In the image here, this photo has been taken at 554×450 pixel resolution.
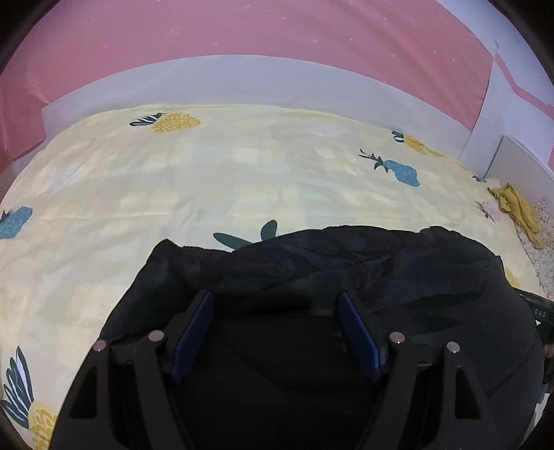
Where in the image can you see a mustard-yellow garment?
[519, 211]

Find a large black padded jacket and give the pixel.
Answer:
(346,270)

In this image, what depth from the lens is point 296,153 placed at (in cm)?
36.4

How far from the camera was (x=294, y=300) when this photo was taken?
0.401ft

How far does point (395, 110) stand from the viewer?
51.6 cm

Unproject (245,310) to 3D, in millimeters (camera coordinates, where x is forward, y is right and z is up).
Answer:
(119, -17, -44)

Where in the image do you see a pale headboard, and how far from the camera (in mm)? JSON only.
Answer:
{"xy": [242, 80], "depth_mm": 437}

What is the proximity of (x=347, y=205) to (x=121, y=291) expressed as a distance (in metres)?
0.289

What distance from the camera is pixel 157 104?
1.431ft

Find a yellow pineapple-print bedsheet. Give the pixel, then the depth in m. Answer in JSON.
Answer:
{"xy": [207, 180], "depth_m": 0.275}

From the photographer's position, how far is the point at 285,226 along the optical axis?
0.786 feet

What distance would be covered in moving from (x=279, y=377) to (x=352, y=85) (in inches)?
25.84

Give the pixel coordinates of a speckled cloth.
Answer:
[545, 249]

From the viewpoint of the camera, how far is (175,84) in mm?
412

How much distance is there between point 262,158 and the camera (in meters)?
0.333

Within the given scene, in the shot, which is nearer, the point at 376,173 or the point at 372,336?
the point at 372,336

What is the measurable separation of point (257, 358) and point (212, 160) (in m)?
0.294

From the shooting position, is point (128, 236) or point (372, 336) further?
point (128, 236)

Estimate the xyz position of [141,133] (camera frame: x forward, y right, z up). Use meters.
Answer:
(0.345, -0.282, 0.216)

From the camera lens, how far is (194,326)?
3.37 inches

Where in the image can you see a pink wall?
[242,27]

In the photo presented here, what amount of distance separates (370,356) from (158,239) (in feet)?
0.680

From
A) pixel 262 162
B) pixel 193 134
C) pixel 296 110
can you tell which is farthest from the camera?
pixel 296 110
